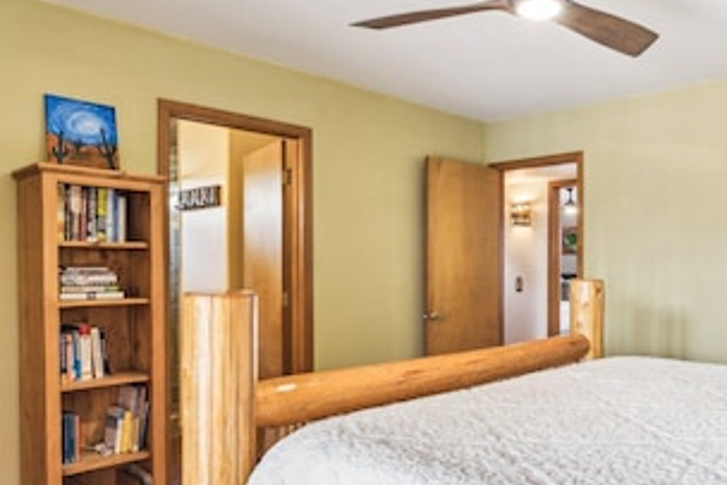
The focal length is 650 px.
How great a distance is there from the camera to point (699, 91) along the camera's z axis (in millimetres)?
3709

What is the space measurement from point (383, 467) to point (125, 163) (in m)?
2.59

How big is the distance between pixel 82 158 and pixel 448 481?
2.66 metres

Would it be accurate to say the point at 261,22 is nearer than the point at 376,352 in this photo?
Yes

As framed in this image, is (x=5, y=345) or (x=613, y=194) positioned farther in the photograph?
(x=613, y=194)

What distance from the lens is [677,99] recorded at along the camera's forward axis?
382cm

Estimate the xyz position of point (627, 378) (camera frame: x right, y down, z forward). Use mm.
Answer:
(910, 468, 2074)

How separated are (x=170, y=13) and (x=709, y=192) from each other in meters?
2.99

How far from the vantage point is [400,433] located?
148 centimetres

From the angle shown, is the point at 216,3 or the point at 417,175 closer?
the point at 216,3

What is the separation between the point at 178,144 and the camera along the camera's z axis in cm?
602

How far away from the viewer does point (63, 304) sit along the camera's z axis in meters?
2.97

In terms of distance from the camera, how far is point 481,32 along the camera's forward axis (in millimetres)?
3190

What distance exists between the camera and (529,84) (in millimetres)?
3992

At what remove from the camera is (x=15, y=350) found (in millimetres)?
3148

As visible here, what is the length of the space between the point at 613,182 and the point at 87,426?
128 inches

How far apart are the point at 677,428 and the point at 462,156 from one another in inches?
144

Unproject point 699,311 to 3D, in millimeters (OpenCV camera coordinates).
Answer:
(2050, 417, 3614)

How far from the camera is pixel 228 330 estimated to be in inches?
59.5

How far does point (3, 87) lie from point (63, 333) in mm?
1053

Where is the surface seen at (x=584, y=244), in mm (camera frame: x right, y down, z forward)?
(1536, 14, 4287)

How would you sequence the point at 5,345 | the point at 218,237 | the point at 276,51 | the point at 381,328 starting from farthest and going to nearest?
the point at 218,237 > the point at 381,328 > the point at 276,51 > the point at 5,345

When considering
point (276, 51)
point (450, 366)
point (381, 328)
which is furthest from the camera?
point (381, 328)
